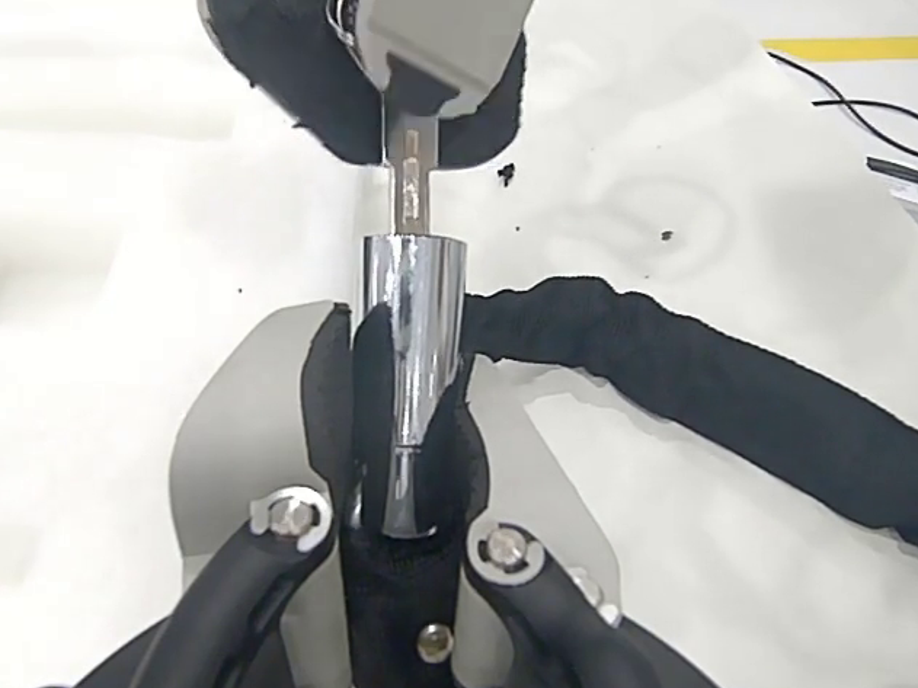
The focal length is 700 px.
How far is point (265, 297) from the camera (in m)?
0.205
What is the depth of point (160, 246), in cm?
22.1
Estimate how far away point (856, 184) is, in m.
0.324
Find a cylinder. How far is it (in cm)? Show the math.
Pixel: (406, 342)
Opposite edges: (405, 537), (410, 235)
Size in pixels = √((410 − 405)² + (537 − 235)²) = 302 px
Real size ≈ 4.9 cm
Distance from the camera = focal length × real size ÷ size in pixels = 700 × 4.9 ÷ 302 = 11.4 cm
